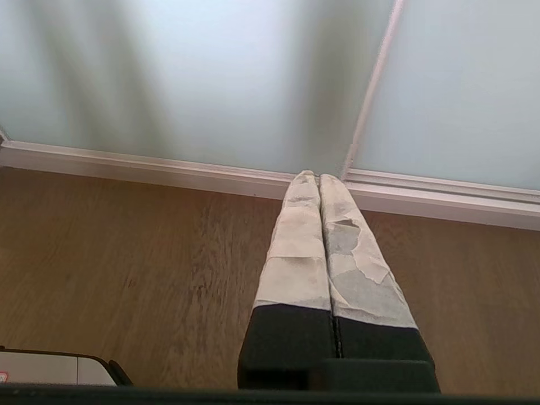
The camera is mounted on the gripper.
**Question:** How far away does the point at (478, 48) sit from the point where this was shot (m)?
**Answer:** ~0.544 metres.

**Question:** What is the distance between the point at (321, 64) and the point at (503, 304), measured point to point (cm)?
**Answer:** ~65.9 centimetres.

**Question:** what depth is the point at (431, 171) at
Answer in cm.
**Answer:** ~77.9 centimetres.

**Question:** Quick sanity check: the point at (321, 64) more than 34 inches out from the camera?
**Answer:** Nope.

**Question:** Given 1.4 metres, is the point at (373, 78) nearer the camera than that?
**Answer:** Yep.

